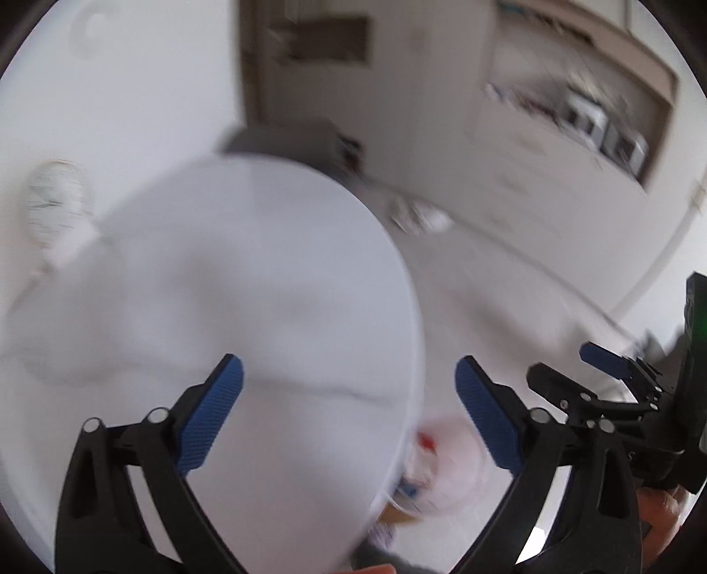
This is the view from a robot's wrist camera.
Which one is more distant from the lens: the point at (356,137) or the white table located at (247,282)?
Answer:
point at (356,137)
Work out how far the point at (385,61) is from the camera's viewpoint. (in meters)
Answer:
1.35
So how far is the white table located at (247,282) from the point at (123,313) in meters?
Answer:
0.27
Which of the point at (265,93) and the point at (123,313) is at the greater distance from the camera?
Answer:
point at (265,93)
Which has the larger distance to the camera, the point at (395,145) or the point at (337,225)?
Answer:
point at (395,145)
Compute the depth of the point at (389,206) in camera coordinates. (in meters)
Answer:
1.91
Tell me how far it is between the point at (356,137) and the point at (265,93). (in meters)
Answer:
1.22
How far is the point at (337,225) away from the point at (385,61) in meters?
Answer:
1.62
